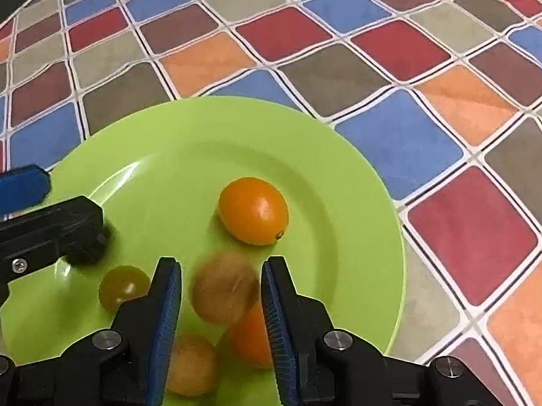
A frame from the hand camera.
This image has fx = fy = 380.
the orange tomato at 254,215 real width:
0.037 m.
